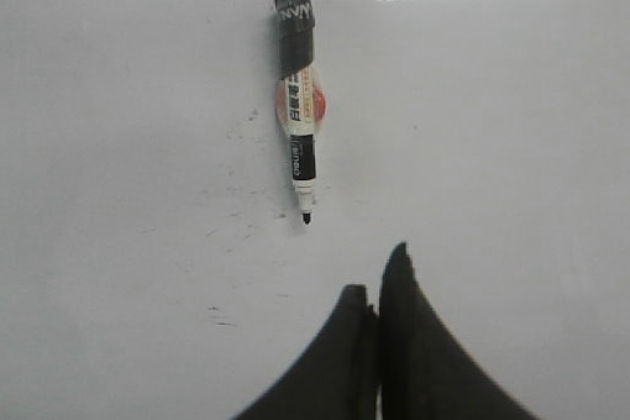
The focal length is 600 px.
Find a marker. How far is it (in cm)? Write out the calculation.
Location: (299, 99)
Endpoints: (277, 106), (324, 105)
Size in pixels = sqrt((324 - 277)^2 + (106 - 105)^2) = 47 px
True size ≈ 2.8 cm
Distance = focal length * true size / size in pixels = 600 * 2.8 / 47 = 35.7 cm
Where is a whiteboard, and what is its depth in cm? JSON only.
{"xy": [562, 142], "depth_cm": 39.8}
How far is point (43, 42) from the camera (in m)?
0.353
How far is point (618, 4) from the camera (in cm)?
37.4
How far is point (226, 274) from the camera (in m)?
0.405
